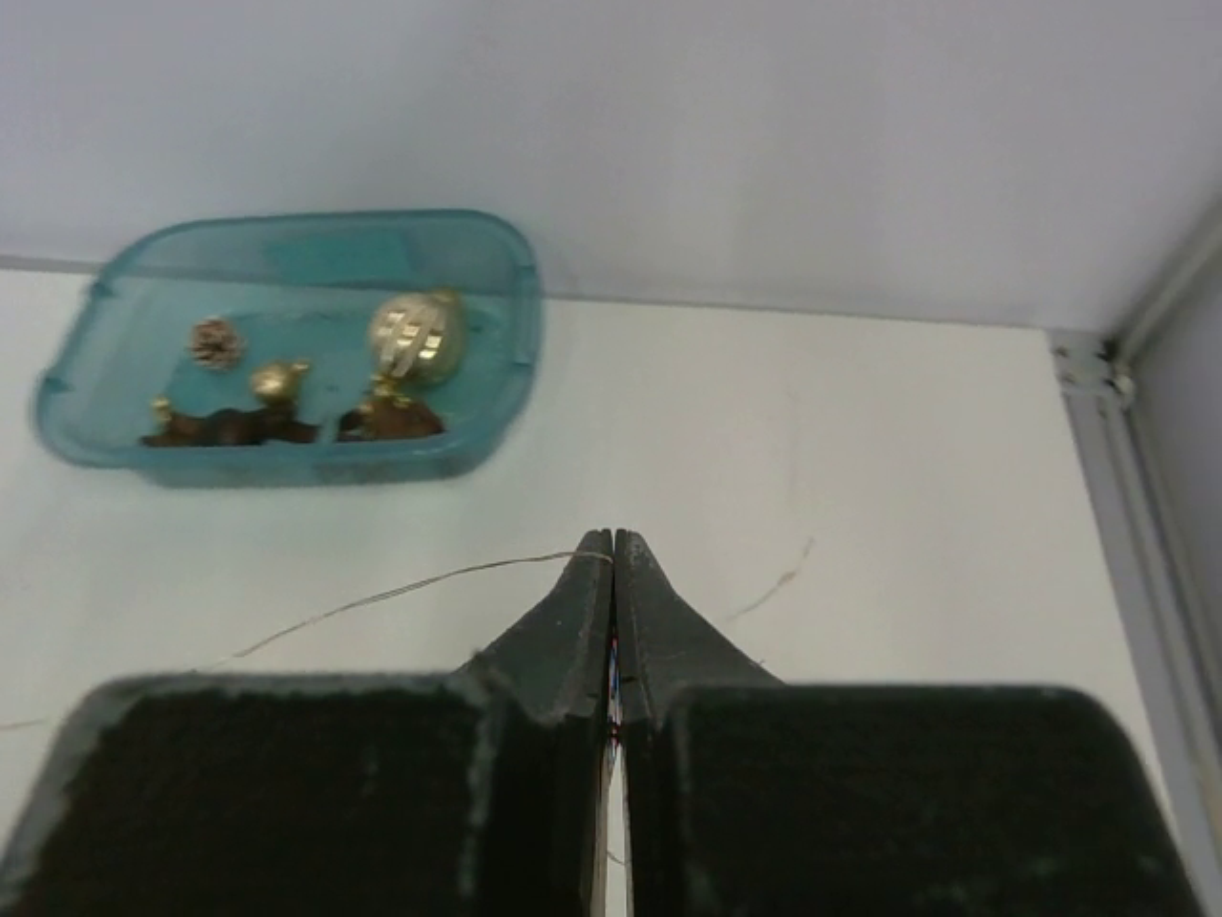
gripper aperture needed for the gold ball? Roughly is fine. Answer in a sentence.
Answer: To fit around the gold ball, the fingers should spread 8 centimeters.
From the camera, how far is the gold ball? Roughly is fine. Answer in a sentence.
Answer: The gold ball has a depth from the camera of 59 centimeters.
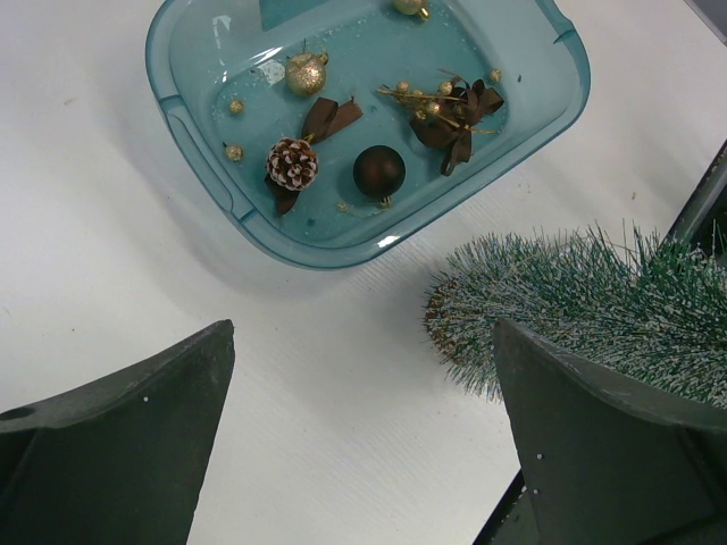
gripper aperture needed for the dark brown ball at (378, 170)? Roughly is fine. Answer in a sentence.
Answer: To fit around the dark brown ball at (378, 170), the fingers should spread 5 centimeters.
From the camera, how far is the small gold ball at (304, 74)? Roughly is fine. Answer in a sentence.
Answer: The small gold ball at (304, 74) has a depth from the camera of 40 centimeters.
